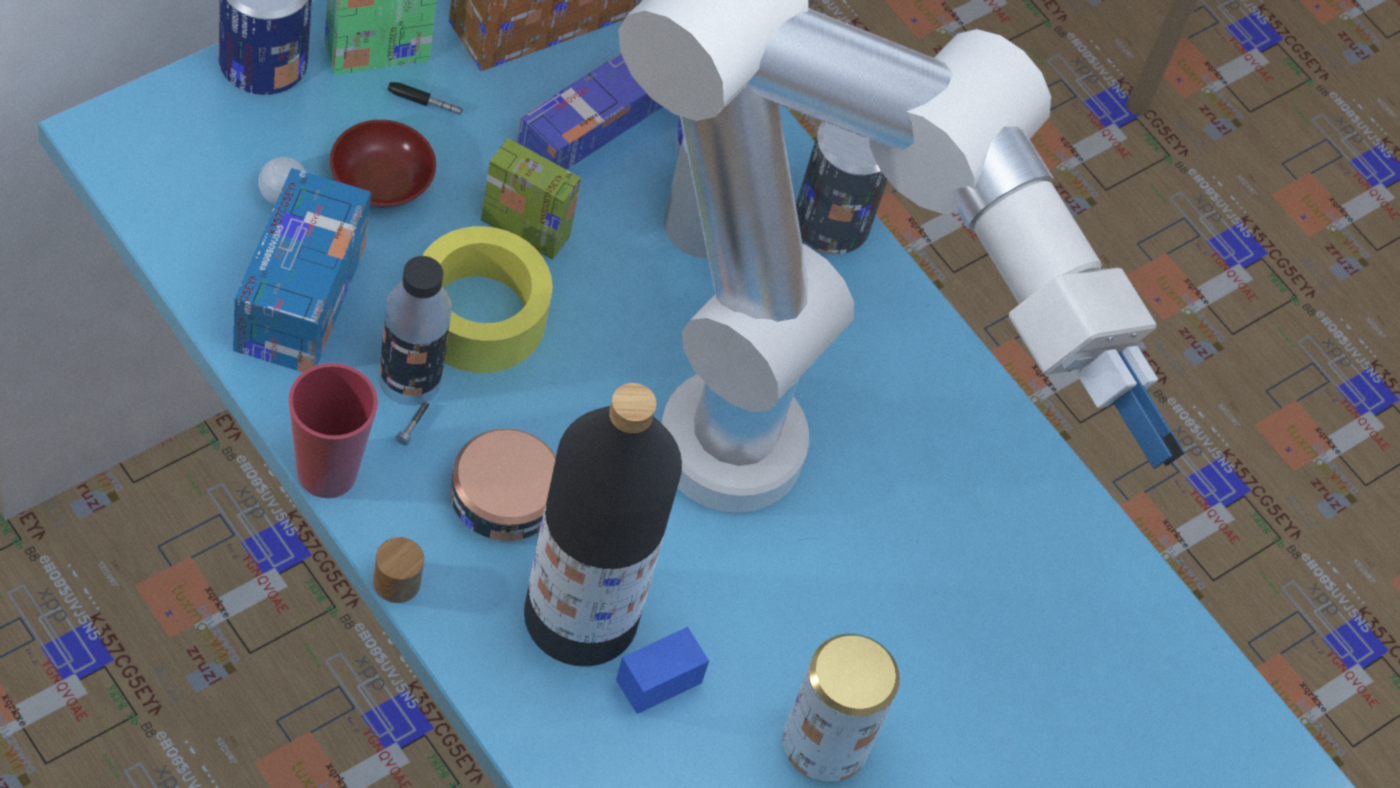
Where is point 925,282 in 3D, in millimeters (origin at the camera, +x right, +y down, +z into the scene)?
(187, -93, 2503)

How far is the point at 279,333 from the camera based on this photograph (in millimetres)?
2330

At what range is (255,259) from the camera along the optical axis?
91.59 inches

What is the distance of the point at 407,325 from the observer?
2.276 meters

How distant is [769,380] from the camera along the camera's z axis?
2.190 metres

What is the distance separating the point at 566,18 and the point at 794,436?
0.440 metres

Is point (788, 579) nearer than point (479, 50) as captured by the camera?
Yes

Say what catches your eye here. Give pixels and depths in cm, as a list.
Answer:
- can (840, 707): 214.9 cm
- box (301, 271): 232.7 cm

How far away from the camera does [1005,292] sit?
3541 mm

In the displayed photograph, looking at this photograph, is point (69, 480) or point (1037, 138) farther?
point (1037, 138)

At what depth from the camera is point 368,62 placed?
2.523 meters

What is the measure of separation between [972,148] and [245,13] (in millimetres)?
670

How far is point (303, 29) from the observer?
2454 millimetres

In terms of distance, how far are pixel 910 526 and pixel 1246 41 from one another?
63.48 inches

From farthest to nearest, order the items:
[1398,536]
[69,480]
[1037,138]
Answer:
1. [1037,138]
2. [1398,536]
3. [69,480]

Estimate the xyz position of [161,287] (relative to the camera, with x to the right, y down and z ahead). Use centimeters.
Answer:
(-42.7, -8.4, 239.1)

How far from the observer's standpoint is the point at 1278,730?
7.644ft

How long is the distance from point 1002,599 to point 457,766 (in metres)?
0.935
